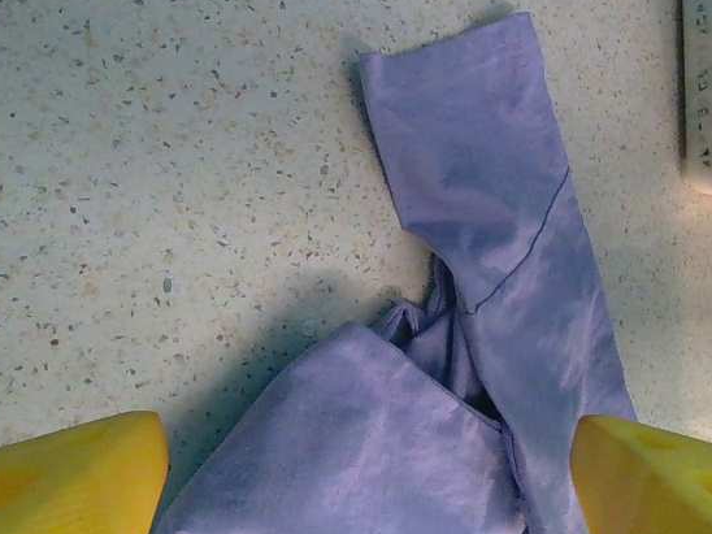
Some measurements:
- farther from camera: the point at (416, 252) than the point at (302, 30)?
- Yes.
- What's the depth to the point at (393, 190) in cm?
- ~24.7 cm.
- Next: the point at (322, 60) or the point at (169, 221), which is closer to the camera?
- The point at (169, 221).
- Given 8 cm, is the point at (299, 395) nearer the camera than that?
- No.
- depth of the point at (209, 31)
[cm]
- ~19.9 cm.
- Compute the norm of the vector from the point at (302, 30) to the point at (322, 60). [cm]
- ~1.5 cm.
- The point at (416, 252) and the point at (209, 31): distance in cm?
- ~13.7 cm.
